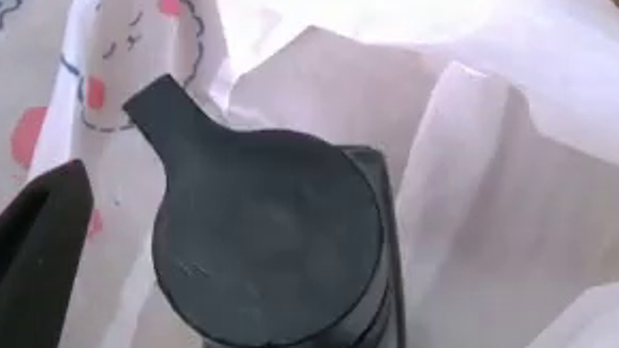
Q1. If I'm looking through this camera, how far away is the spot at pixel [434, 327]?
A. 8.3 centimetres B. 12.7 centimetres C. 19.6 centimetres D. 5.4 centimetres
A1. C

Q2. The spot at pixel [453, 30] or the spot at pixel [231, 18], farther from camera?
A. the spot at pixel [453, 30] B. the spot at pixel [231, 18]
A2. B

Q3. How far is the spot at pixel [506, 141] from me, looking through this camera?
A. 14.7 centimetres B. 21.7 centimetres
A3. B

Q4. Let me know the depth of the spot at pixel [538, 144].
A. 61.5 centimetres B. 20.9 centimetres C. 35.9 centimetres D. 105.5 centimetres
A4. B

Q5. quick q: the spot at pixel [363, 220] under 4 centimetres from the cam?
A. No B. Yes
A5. A

